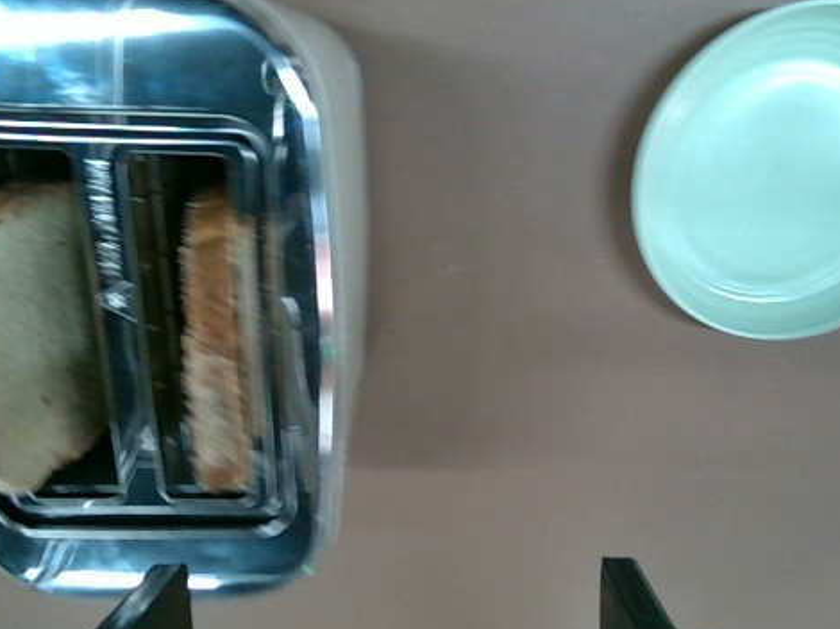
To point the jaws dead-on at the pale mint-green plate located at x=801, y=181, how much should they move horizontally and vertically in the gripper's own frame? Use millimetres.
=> right 228, up 121
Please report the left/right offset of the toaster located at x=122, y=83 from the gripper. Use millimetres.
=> left 92
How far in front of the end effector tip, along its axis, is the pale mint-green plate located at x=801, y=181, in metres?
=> 0.267
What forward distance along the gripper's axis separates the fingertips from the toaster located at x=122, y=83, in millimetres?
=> 66
